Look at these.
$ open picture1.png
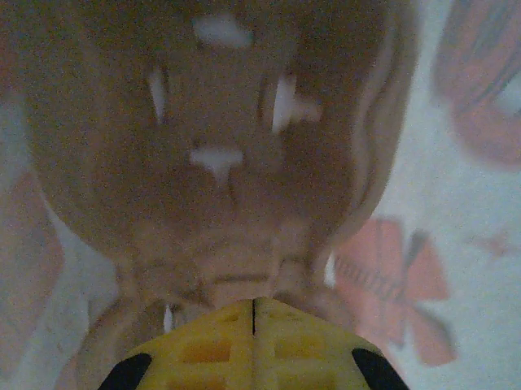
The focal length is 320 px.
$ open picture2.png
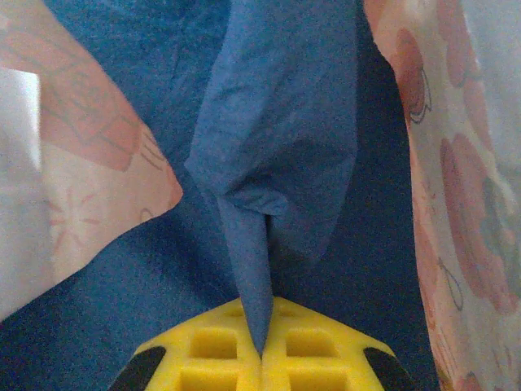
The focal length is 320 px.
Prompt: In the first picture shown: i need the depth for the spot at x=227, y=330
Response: Roughly 7.2 cm.

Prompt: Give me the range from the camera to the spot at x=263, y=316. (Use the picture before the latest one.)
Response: It's about 7.7 cm away.

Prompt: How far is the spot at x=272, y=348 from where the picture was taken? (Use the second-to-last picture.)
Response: 6.6 cm or so.

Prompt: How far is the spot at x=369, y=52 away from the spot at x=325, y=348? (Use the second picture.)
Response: I'd say 10.4 cm.

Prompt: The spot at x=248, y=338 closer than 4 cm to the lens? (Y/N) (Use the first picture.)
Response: N

